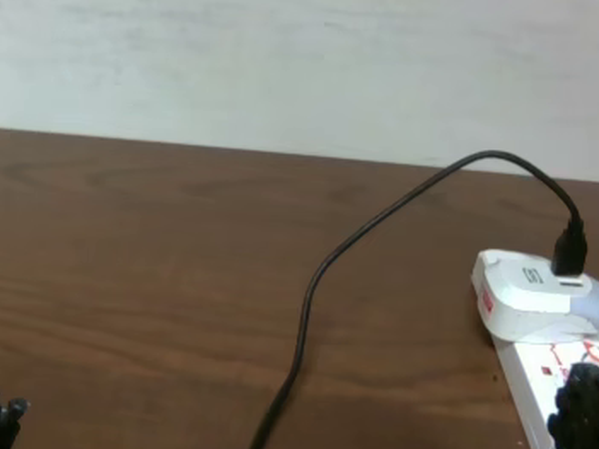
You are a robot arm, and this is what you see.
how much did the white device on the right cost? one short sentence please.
i can't tell its price from the photo.
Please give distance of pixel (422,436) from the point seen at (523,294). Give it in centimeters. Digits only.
10.0
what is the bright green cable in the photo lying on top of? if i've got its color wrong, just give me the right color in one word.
black
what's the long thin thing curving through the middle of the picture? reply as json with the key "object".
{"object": "black cable"}
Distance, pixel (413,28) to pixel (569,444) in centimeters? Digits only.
51.8
